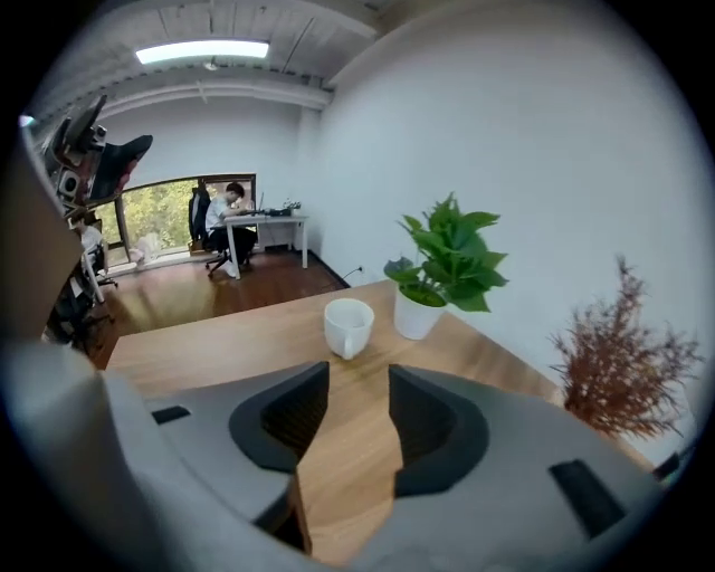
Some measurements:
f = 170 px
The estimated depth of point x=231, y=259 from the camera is 190 centimeters.
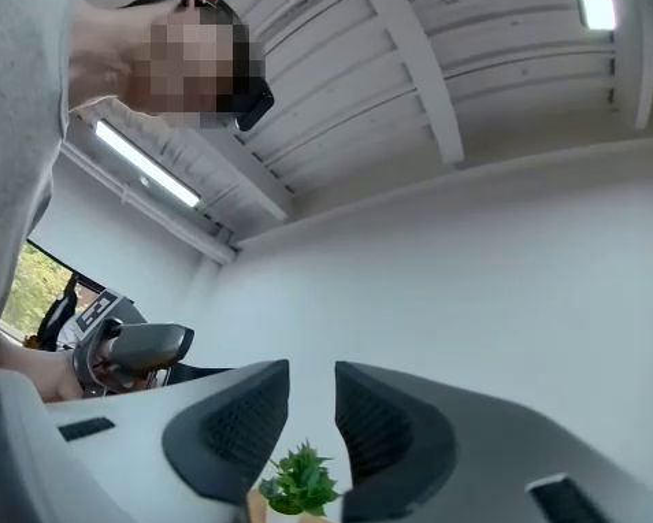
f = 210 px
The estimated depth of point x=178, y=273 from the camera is 273 centimeters.
